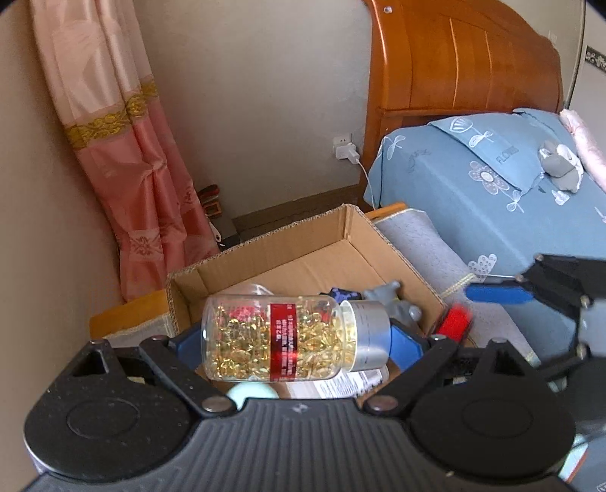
Horizontal move in the image needed to bring the cardboard box at (335, 248) to the wooden headboard at (442, 58): right.
If the wooden headboard at (442, 58) were picked up and set down at the red label, it would have traveled across the image to the left.
Sliding the cardboard box at (335, 248) over to the wooden headboard at (442, 58) would move it in the image in this vertical direction: up.
The way the wooden headboard at (442, 58) must go, vertically in the frame, to land at the red label is down.
Against the cardboard box at (335, 248), in depth from the camera, the red label is closer.
the depth move for the wooden headboard at (442, 58) to reach the cardboard box at (335, 248), relative to the camera, is closer
